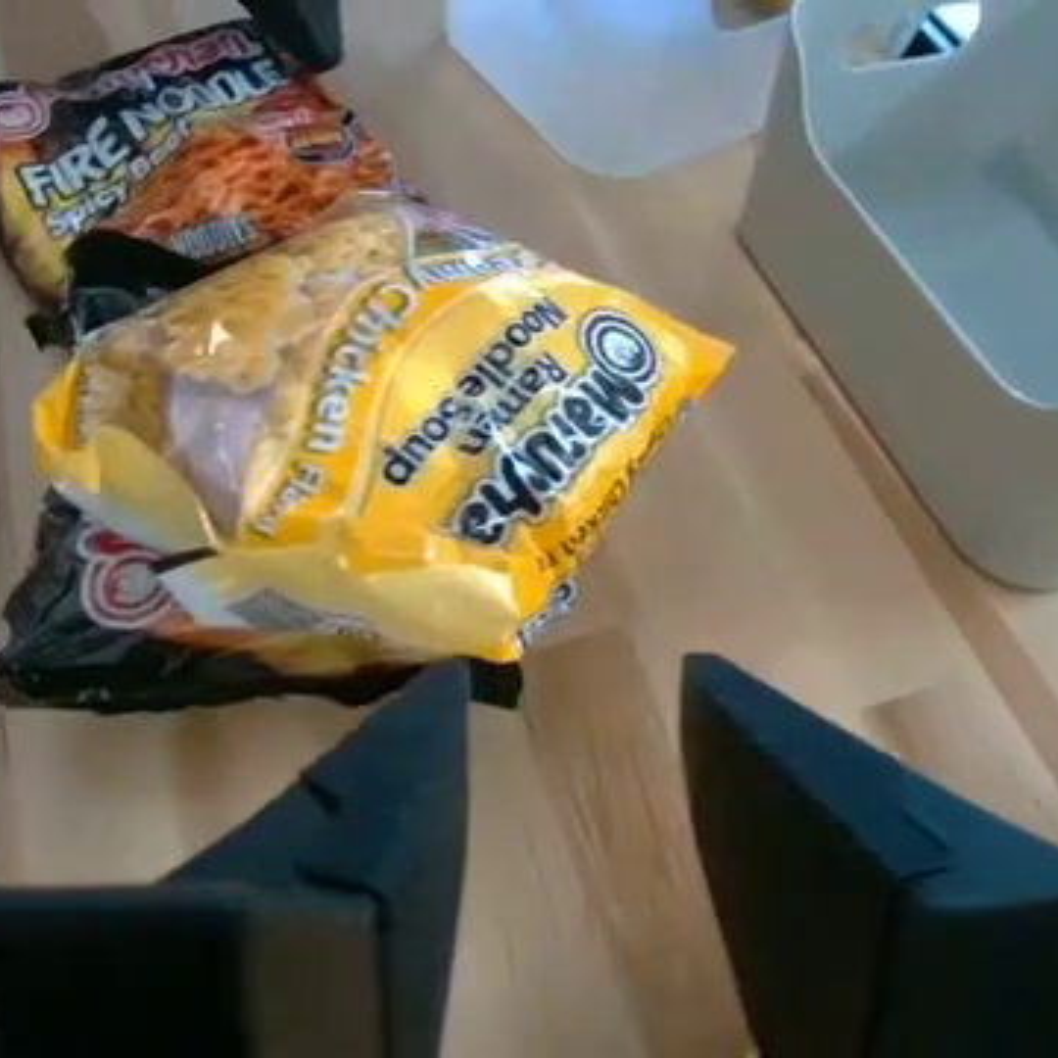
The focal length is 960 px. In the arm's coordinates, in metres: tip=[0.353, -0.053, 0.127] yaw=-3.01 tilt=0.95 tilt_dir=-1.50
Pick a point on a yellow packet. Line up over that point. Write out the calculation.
Yellow packet: pixel (374, 421)
Going straight down, the gripper lands at: (484, 938)
Offset right in the image ≈ -0.031 m
Offset up in the image ≈ 0.089 m
Image right, in the arm's axes = (cos(yaw), sin(yaw)) = (cos(-3.01), sin(-3.01)) = (-0.991, -0.131)
Image up, in the arm's axes = (-sin(yaw), cos(yaw)) = (0.131, -0.991)
Move = offset right × image right + offset up × image up = -0.031 × (-0.991, -0.131) + 0.089 × (0.131, -0.991) = (0.042, -0.084) m
Goal = tip + move = (0.353, -0.053) + (0.042, -0.084) = (0.395, -0.137) m
Length of the move = √(0.042² + (-0.084)²) = 0.094 m
Lined up already (within 0.02 m)? 0.094 ≥ 0.02, so no
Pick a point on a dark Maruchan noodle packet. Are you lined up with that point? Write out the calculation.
Dark Maruchan noodle packet: pixel (177, 151)
Going straight down, the gripper lands at: (484, 938)
Offset right in the image ≈ -0.104 m
Offset up in the image ≈ 0.223 m
Image right, in the arm's axes = (cos(yaw), sin(yaw)) = (cos(-3.01), sin(-3.01)) = (-0.991, -0.131)
Image up, in the arm's axes = (-sin(yaw), cos(yaw)) = (0.131, -0.991)
Move = offset right × image right + offset up × image up = -0.104 × (-0.991, -0.131) + 0.223 × (0.131, -0.991) = (0.132, -0.207) m
Goal = tip + move = (0.353, -0.053) + (0.132, -0.207) = (0.485, -0.260) m
Length of the move = √(0.132² + (-0.207)²) = 0.246 m
Lined up (within 0.02 m)? 0.246 ≥ 0.02, so no
